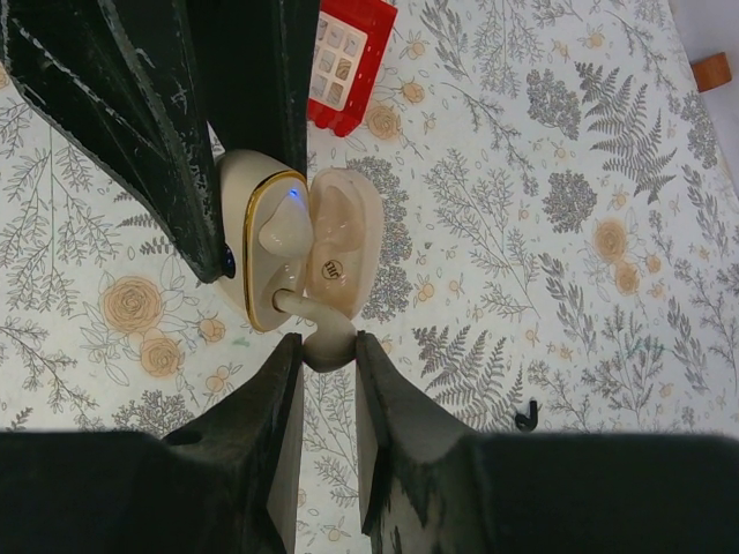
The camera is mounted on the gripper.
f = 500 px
(1) Measure how far the surface at (47, 134) and the surface at (248, 77) are from each other. [inches]
Solution: 10.1 in.
(2) Is the surface at (557, 286) at less than 30 in from the camera?
Solution: Yes.
(3) Need depth of the surface at (47, 134) from the camera. [inches]
Solution: 12.5 in.
(4) Is the surface at (594, 185) in front of the surface at (248, 77), as seen from the camera?
Solution: No.
